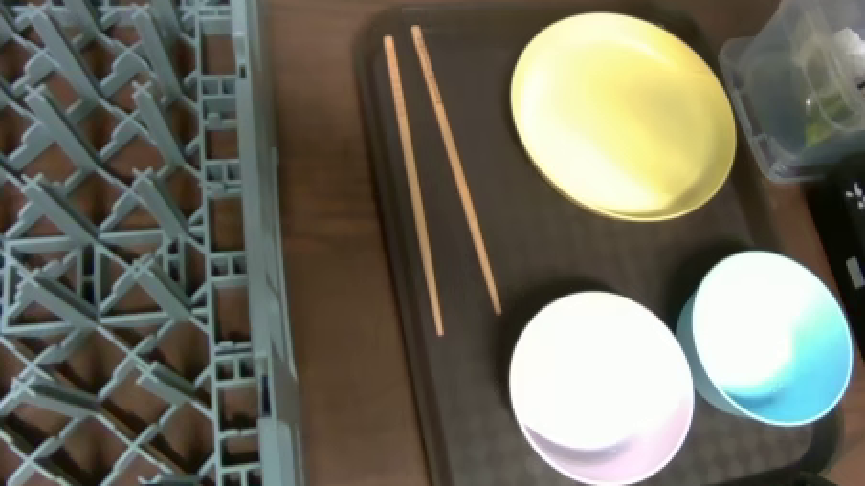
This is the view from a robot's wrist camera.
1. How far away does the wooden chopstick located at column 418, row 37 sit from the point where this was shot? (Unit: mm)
It's roughly 485 mm from the lens.
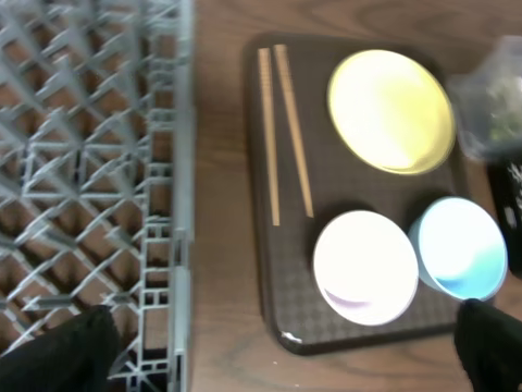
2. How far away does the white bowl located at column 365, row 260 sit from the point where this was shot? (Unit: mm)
It's roughly 425 mm from the lens.
